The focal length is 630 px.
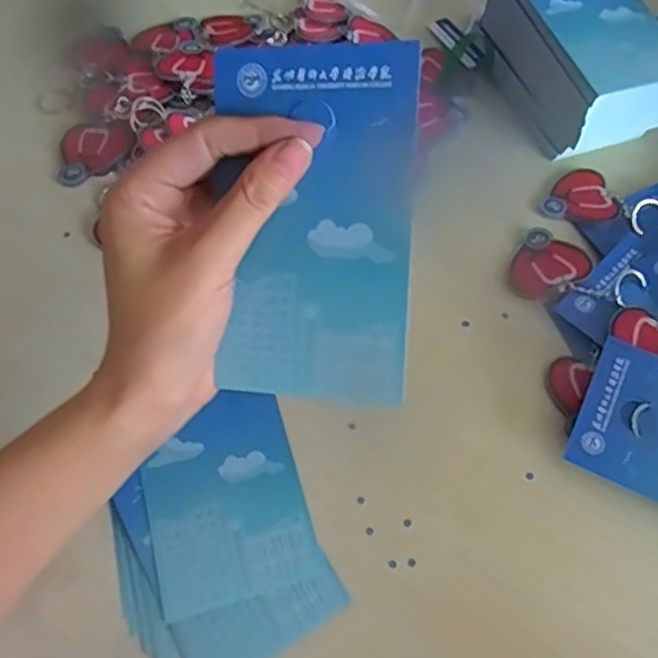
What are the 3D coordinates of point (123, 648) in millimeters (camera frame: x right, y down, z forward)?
(-96, 150, 297)

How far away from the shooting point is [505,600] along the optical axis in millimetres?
311

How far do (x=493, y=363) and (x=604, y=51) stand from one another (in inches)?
8.84

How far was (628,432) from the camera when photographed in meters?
0.342

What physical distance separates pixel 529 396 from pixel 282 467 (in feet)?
0.495

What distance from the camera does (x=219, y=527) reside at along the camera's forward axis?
1.057 feet

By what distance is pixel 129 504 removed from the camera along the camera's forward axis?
32.5 cm

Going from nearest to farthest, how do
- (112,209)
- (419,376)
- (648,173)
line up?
(112,209)
(419,376)
(648,173)

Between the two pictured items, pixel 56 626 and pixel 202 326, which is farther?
pixel 56 626

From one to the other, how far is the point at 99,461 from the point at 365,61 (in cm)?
18.4

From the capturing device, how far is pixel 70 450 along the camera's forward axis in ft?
0.812

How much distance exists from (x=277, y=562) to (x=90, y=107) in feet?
1.127

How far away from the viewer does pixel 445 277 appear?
404mm

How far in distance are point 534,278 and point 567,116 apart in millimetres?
120

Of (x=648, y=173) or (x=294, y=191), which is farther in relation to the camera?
(x=648, y=173)

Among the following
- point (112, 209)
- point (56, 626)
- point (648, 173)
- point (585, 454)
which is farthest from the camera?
point (648, 173)

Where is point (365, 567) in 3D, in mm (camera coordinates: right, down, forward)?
(18, 120, 318)

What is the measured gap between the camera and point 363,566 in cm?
31.8

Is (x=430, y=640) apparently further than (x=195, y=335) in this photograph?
Yes

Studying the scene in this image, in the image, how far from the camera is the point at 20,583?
0.877 feet

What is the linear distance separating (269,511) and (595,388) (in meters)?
0.192

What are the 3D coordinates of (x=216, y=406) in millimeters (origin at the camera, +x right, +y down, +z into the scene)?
(-62, 42, 348)

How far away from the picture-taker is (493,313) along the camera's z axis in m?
0.398
